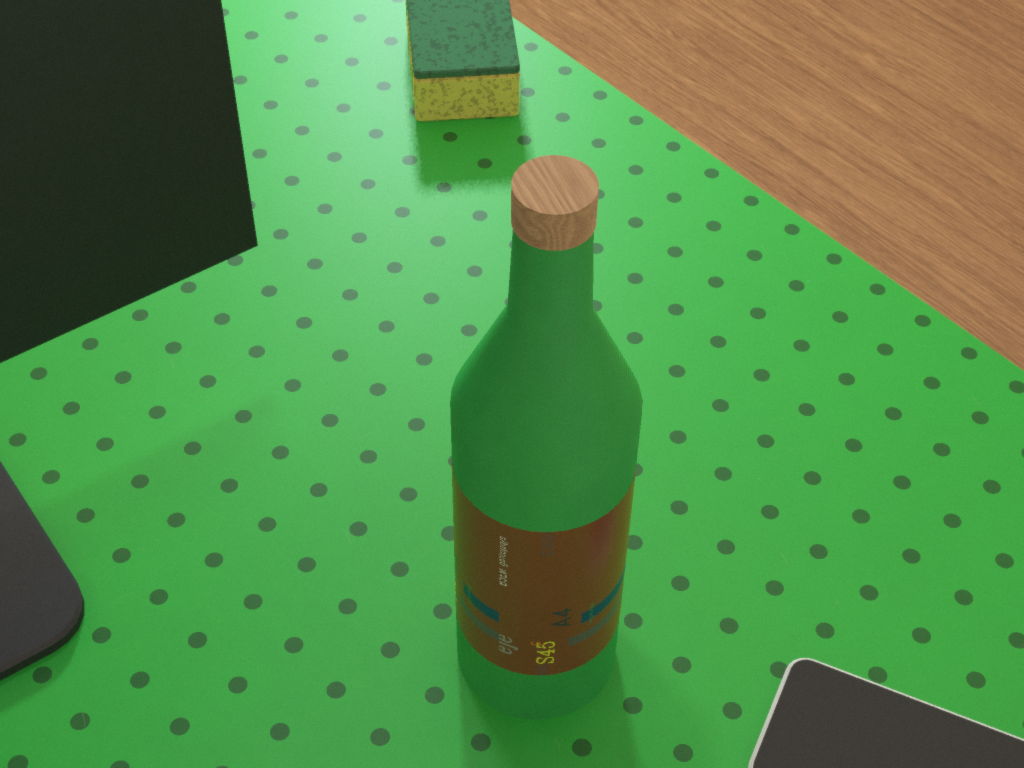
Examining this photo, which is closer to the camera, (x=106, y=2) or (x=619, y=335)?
(x=106, y=2)

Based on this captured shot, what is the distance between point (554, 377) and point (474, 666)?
0.20 metres

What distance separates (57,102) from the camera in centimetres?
68.4

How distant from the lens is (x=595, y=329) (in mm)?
614

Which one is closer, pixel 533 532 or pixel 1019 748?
pixel 533 532

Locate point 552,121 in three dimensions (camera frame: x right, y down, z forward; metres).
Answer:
(0.026, -0.166, 1.045)

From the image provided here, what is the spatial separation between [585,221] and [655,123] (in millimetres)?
498

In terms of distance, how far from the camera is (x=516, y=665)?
2.411 feet

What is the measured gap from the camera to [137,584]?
816 millimetres

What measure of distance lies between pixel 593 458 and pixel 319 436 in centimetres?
28.2

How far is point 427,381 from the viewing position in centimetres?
90.3

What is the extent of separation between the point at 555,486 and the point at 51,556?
0.31 metres

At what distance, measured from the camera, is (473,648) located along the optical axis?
2.455 feet

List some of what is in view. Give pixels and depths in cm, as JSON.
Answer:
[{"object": "bottle", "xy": [543, 465], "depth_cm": 62.6}]

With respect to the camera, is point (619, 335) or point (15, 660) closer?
point (15, 660)

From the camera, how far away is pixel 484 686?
764 mm

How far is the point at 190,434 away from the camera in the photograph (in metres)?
0.88

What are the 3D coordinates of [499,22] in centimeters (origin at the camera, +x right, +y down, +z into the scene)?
(-0.8, -22.9, 104.5)
